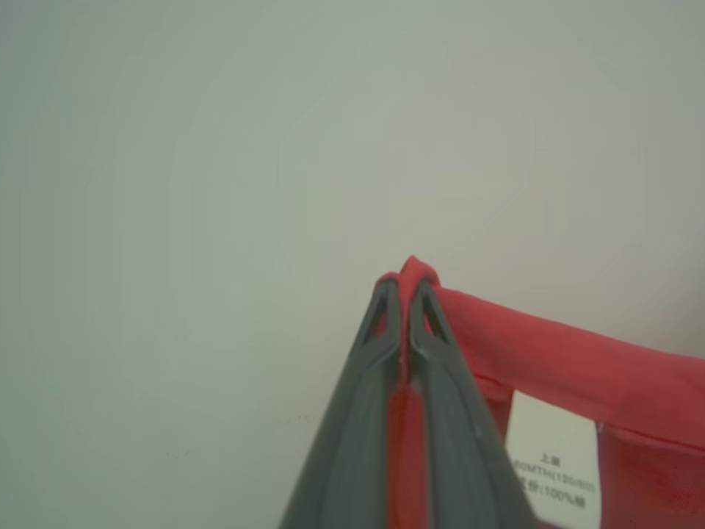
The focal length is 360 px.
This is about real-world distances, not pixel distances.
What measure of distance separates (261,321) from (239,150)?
10.2 centimetres

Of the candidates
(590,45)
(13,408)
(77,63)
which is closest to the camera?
(13,408)

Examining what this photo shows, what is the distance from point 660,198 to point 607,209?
0.213 ft

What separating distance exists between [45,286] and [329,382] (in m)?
0.168

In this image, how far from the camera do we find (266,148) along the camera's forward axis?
0.214m

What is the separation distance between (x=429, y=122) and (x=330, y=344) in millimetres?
160

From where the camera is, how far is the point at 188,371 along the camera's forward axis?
8.63 inches

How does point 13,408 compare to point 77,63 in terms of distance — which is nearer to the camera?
point 13,408

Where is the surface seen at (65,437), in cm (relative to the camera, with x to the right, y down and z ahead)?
(-16.6, 10.0, 21.0)

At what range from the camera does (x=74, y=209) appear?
7.83 inches

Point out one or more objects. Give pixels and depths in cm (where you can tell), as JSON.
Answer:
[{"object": "garment", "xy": [654, 397]}, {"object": "pale wall", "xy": [139, 147], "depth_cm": 20.4}]

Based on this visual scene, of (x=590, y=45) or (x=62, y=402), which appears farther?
(x=590, y=45)

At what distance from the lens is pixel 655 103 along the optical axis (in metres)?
0.270

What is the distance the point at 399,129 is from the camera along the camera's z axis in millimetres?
228

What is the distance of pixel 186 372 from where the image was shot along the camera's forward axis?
8.63 inches

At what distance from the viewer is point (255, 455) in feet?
0.765

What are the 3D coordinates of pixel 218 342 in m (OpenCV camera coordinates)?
(-0.080, 0.047, 0.221)

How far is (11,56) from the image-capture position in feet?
0.777
